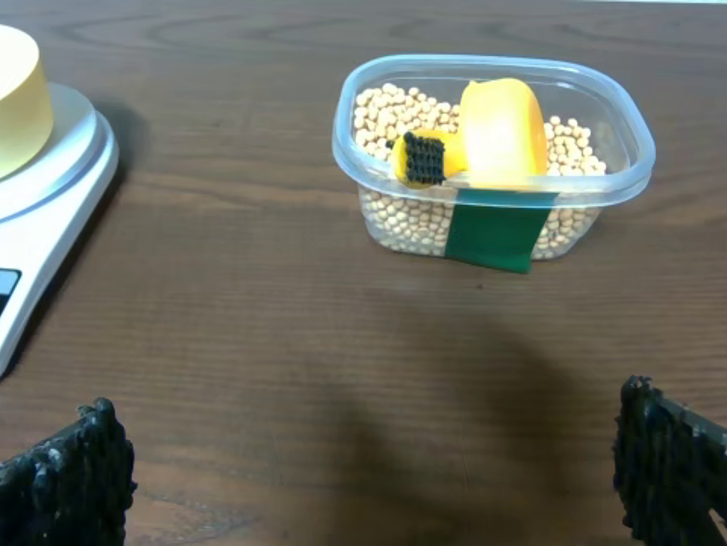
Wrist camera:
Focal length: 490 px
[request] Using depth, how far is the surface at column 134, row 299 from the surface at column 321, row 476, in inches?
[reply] 5.6 inches
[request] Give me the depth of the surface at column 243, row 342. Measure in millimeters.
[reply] 251 millimeters
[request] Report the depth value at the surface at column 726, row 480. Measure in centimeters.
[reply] 6.8 centimeters
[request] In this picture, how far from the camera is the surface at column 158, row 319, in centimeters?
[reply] 25.9 centimeters
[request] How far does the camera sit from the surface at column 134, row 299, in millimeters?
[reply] 267 millimeters
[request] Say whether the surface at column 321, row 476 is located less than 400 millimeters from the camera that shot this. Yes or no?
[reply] yes
